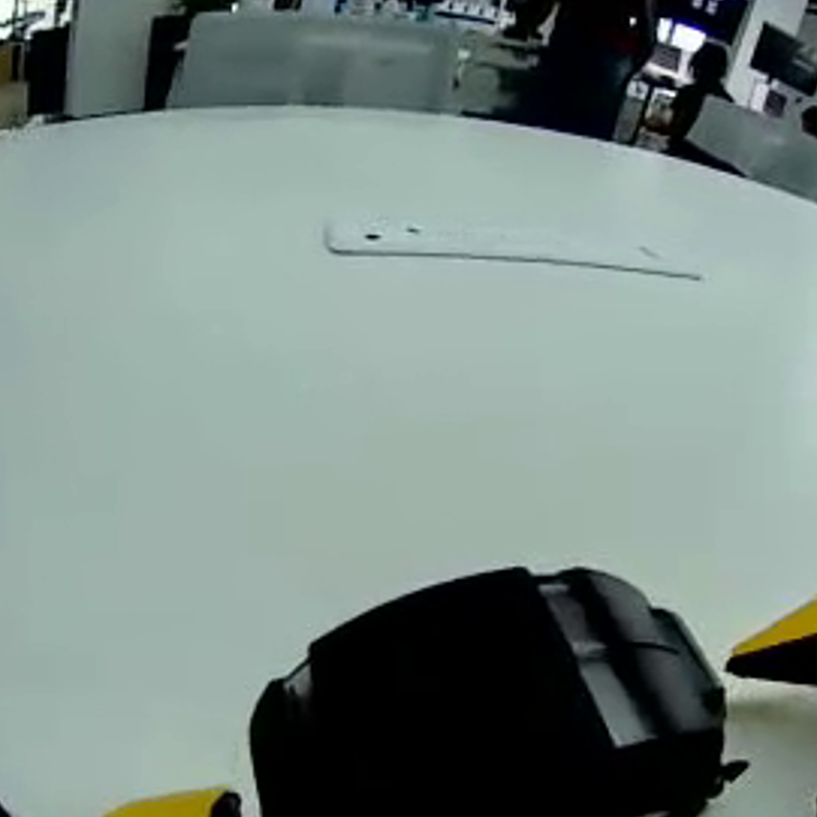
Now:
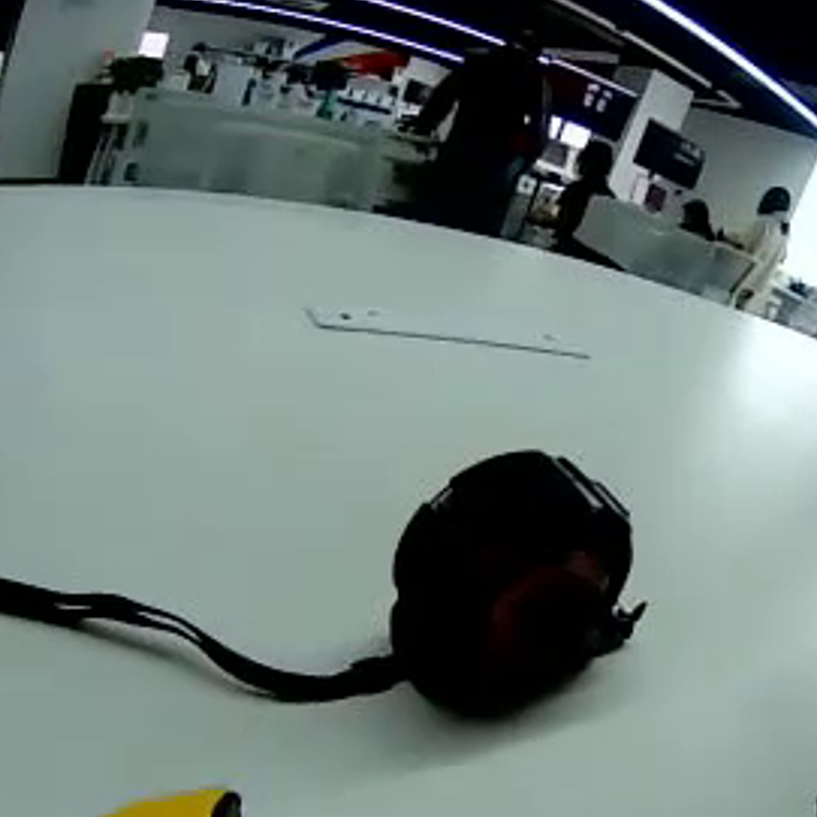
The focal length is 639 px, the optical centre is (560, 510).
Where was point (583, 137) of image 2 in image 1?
[695, 39]
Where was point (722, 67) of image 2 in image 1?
out of view
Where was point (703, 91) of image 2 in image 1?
out of view
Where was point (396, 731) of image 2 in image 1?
out of view
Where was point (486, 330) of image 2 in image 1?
[566, 244]
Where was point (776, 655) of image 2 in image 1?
out of view
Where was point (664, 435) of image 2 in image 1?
[794, 389]
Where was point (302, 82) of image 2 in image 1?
out of view
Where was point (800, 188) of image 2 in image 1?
out of view
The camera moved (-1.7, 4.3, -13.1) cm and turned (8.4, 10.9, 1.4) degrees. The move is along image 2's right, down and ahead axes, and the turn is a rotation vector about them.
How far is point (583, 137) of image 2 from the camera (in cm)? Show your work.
Match in image 1: (695, 39)
Lens distortion: too large to triangulate
Depth by eye ≈ 343.4 cm
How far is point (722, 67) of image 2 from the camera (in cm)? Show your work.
Match in image 1: out of view, so can't triangulate
Depth by eye ≈ 532.1 cm
